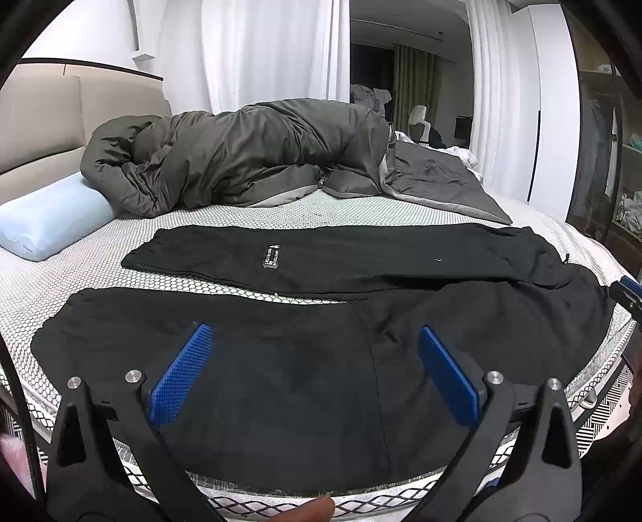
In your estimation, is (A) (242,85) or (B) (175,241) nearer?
(B) (175,241)

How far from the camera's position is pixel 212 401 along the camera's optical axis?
132 mm

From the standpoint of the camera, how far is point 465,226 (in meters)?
0.44

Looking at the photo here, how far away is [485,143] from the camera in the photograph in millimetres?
1349

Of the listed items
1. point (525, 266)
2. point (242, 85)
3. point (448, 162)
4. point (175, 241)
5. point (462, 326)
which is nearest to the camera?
point (462, 326)

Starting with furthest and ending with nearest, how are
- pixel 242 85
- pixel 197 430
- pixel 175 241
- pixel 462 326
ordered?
1. pixel 242 85
2. pixel 175 241
3. pixel 462 326
4. pixel 197 430

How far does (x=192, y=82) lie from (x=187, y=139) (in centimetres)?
114.3

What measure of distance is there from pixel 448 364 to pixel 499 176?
195.3 centimetres

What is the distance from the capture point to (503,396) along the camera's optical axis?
0.05 meters

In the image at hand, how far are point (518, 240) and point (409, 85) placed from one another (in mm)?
3344

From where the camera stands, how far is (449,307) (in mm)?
200

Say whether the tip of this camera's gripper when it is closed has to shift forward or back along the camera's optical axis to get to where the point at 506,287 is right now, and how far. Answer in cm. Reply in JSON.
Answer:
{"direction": "forward", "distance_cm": 8.2}

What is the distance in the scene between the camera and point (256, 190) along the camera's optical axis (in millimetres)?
631

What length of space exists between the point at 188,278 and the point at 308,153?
57.0 centimetres

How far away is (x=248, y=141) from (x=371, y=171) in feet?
1.24

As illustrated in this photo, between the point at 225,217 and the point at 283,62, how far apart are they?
1.35 meters

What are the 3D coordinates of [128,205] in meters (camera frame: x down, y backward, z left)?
(-0.147, -0.526, 0.512)

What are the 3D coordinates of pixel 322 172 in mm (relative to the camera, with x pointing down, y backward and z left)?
(-277, -762, -25)

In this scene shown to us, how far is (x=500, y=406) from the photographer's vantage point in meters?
0.05

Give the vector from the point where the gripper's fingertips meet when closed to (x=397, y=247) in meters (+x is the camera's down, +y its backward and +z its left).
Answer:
(-0.051, -0.204, -0.116)

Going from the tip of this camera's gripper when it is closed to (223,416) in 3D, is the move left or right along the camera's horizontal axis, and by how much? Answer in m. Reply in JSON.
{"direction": "left", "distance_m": 0.056}

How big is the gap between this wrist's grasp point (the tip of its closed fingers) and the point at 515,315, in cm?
20.2

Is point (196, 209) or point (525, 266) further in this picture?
point (196, 209)

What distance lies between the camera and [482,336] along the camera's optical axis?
166mm

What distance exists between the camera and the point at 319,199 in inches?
25.71

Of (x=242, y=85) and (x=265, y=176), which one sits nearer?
(x=265, y=176)

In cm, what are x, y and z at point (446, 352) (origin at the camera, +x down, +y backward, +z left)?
(3.4, -7.7, -4.9)
